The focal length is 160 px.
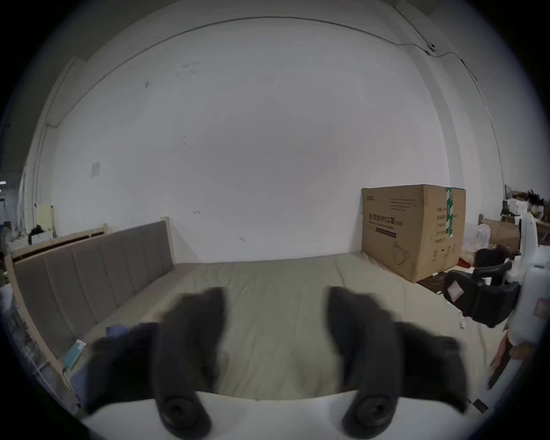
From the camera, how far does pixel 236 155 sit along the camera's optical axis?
3.509 ft

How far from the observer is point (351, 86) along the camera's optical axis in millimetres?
993

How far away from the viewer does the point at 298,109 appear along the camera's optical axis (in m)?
1.030

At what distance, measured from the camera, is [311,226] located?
1.150 m

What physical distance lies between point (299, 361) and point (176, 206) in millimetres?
1218

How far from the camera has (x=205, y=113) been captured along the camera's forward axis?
3.325 feet

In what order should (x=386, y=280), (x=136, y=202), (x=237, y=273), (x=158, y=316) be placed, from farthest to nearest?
(x=136, y=202), (x=237, y=273), (x=386, y=280), (x=158, y=316)

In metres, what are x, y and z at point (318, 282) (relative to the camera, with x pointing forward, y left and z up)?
(0.780, -0.222, -0.317)

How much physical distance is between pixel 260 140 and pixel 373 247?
110.4 cm

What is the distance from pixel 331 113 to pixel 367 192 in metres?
0.668

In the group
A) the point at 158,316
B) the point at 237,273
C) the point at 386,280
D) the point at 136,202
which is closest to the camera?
the point at 158,316

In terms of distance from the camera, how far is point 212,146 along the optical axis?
1054 mm

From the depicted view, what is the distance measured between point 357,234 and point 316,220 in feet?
1.181

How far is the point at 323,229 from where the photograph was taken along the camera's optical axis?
1157 millimetres

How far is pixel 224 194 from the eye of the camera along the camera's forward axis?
1.100 meters

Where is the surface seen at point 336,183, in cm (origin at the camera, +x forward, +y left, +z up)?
(111.8, -44.2, 26.9)

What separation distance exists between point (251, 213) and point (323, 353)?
0.933m

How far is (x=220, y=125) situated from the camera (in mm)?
1034

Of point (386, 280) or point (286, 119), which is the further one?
point (286, 119)

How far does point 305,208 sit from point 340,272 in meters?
0.497

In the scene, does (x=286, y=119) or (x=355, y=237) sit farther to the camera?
(x=355, y=237)

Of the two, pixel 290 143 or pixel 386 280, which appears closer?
pixel 386 280

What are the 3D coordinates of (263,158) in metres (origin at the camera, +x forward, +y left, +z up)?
(1.078, 0.083, 0.431)
